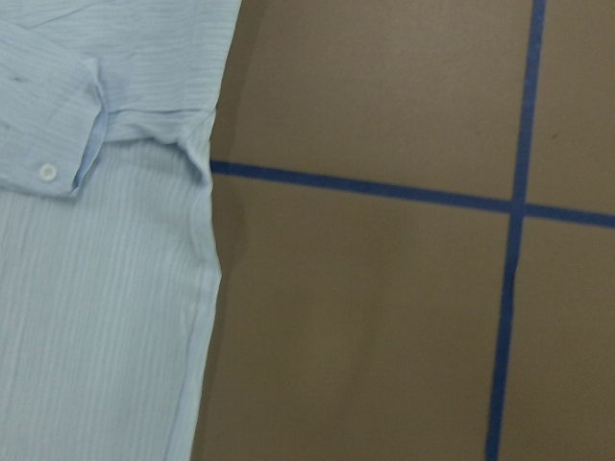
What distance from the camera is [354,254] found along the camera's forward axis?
0.316 m

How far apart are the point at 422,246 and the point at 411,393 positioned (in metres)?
0.103

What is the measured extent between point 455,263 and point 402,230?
0.145 ft

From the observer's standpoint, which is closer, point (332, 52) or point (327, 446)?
point (327, 446)

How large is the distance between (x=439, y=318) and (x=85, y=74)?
309 mm

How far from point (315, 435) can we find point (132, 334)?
145mm

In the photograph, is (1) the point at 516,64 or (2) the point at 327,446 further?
(1) the point at 516,64

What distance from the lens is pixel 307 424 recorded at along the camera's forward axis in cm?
30.6

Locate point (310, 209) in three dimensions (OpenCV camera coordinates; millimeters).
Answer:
(2, -14, 319)

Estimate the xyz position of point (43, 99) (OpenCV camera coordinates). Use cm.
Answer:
(-19.1, -9.4, 32.0)

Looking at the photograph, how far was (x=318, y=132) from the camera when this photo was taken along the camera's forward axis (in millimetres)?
323

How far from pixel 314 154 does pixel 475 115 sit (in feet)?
0.395

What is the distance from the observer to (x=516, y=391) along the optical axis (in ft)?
1.012

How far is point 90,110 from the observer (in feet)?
1.049

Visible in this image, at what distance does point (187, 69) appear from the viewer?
32.1cm

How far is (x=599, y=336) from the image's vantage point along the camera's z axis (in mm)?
311

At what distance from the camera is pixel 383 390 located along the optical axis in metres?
0.309

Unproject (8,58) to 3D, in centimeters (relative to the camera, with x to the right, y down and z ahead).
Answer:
(-22.0, -12.5, 32.3)

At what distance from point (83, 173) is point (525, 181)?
0.317m

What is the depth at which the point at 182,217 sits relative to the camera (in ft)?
1.034
